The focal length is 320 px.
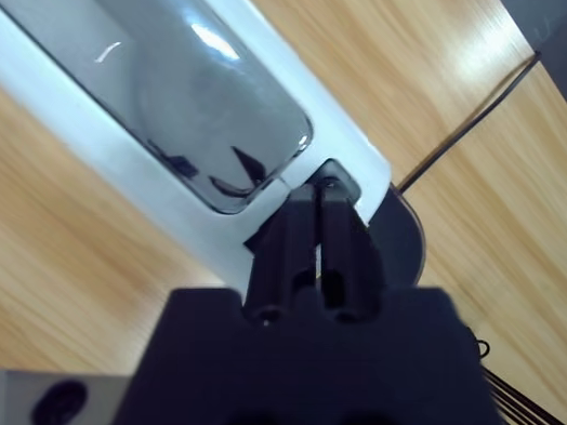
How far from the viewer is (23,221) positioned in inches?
12.17

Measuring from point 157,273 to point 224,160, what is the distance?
9.75 inches

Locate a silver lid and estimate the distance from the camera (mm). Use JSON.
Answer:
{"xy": [159, 90], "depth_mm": 117}

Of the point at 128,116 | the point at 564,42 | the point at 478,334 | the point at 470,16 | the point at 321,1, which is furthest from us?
the point at 564,42

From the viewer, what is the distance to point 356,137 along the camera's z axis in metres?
0.132

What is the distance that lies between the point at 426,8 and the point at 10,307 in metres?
0.527

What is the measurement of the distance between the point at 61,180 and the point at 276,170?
276 millimetres

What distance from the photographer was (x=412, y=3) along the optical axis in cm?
34.8

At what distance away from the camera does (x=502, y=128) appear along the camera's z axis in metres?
0.380

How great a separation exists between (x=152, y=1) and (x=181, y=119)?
4.1 cm

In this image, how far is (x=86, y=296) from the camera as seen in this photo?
323mm

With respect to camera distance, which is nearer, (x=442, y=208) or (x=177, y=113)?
(x=177, y=113)

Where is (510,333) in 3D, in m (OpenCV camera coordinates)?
(0.304, 0.163, 0.408)

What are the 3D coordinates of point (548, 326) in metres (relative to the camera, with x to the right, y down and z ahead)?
(0.369, 0.159, 0.418)

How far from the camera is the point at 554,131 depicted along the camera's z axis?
0.392 metres

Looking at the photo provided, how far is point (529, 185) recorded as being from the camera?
1.290 feet

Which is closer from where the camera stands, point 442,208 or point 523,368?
point 442,208

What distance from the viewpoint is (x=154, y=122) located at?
118 mm
